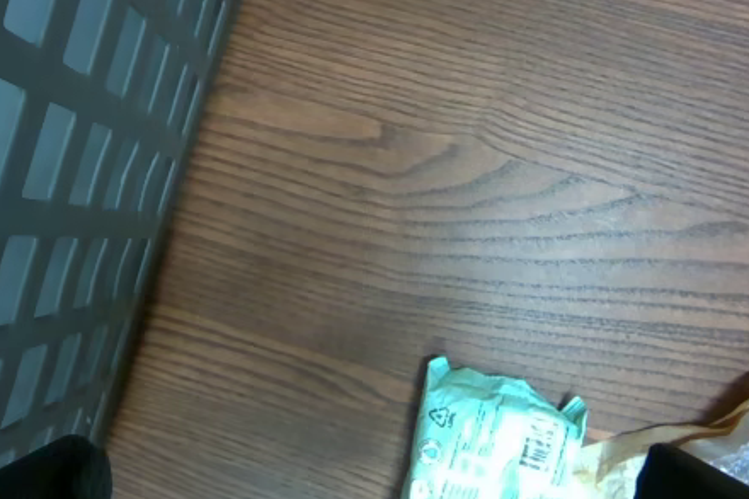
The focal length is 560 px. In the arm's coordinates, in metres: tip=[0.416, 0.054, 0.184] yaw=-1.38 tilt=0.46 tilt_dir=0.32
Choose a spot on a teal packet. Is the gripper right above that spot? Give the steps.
Teal packet: pixel (496, 443)
Going straight down, the gripper lands at: (386, 340)
Error right in the image ≈ 0.052 m
Error up in the image ≈ -0.045 m
Image right, in the arm's axes = (cos(yaw), sin(yaw)) = (cos(-1.38), sin(-1.38)) = (0.190, -0.982)
Image up, in the arm's axes = (-sin(yaw), cos(yaw)) = (0.982, 0.190)
Move = error right * image right + error up * image up = 0.052 * (0.190, -0.982) + (-0.045) * (0.982, 0.190) = (-0.034, -0.060) m
Goal = tip + move = (0.416, 0.054) + (-0.034, -0.060) = (0.382, -0.006) m
Length of the move = sqrt((-0.034)^2 + (-0.060)^2) = 0.069 m
Lined up (within 0.02 m)? 0.069 >= 0.02, so no
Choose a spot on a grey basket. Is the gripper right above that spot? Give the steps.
Grey basket: pixel (16, 77)
Going straight down, the gripper lands at: (386, 340)
Error right in the image ≈ -0.085 m
Error up in the image ≈ 0.078 m
Image right, in the arm's axes = (cos(yaw), sin(yaw)) = (cos(-1.38), sin(-1.38)) = (0.190, -0.982)
Image up, in the arm's axes = (-sin(yaw), cos(yaw)) = (0.982, 0.190)
Move = error right * image right + error up * image up = -0.085 * (0.190, -0.982) + 0.078 * (0.982, 0.190) = (0.060, 0.098) m
Goal = tip + move = (0.416, 0.054) + (0.060, 0.098) = (0.476, 0.152) m
Length of the move = sqrt(0.060^2 + 0.098^2) = 0.115 m
Lined up (within 0.02 m)? 0.115 >= 0.02, so no
